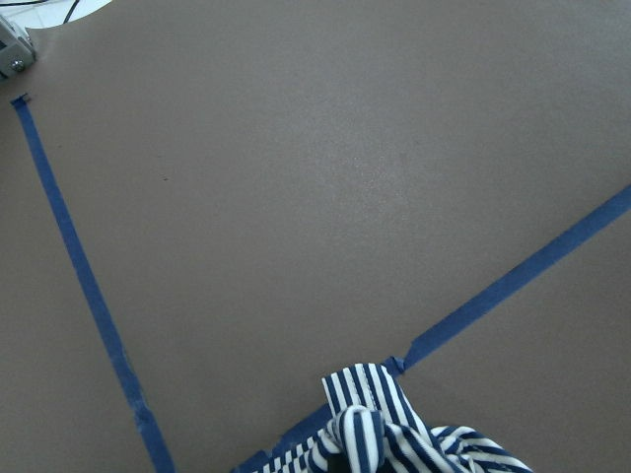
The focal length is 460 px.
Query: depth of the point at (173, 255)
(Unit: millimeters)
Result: It's roughly 283 mm from the lens.
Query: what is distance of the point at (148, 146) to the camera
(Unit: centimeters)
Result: 32.8 cm, roughly.
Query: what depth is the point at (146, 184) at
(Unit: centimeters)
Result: Maybe 31.3 cm.
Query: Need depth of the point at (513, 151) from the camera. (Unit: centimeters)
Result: About 26.6 cm from the camera.
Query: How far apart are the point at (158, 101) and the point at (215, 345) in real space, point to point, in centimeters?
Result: About 19.8 cm, straight-line.
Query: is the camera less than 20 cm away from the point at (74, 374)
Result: nope
